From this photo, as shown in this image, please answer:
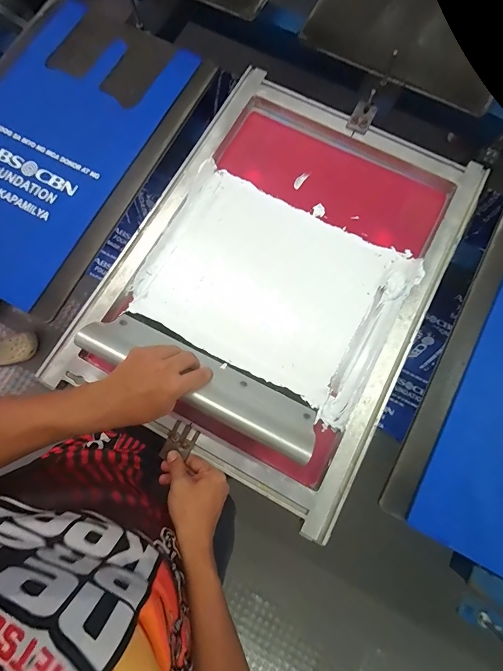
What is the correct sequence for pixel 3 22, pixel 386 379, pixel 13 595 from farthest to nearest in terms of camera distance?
1. pixel 3 22
2. pixel 386 379
3. pixel 13 595

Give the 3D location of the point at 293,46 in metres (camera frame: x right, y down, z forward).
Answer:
(0.095, -0.658, 0.743)

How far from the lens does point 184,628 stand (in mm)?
291

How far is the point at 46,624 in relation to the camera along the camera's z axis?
18.4 cm

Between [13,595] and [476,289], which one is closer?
[13,595]

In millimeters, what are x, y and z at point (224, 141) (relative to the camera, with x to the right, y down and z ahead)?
(-51, -366, 615)

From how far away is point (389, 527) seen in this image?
1214 millimetres

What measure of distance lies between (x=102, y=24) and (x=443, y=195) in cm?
76.2

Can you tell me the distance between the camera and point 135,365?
0.374 meters

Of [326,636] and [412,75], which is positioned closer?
[412,75]

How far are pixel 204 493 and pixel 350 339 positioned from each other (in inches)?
12.56

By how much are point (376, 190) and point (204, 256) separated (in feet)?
1.091

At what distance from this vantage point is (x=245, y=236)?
1.893 ft

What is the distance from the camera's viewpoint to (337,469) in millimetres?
469

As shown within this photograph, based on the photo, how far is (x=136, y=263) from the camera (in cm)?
53.7

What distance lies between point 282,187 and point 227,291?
223 millimetres

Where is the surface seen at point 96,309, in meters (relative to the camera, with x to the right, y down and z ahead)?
(-0.246, -0.042, 0.516)

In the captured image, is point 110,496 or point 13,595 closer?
point 13,595

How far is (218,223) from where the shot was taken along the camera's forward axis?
1.897 ft

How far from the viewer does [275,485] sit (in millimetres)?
465

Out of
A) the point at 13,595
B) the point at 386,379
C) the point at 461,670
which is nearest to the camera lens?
the point at 13,595

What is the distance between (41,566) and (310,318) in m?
0.456

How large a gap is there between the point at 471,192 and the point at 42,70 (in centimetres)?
85.3
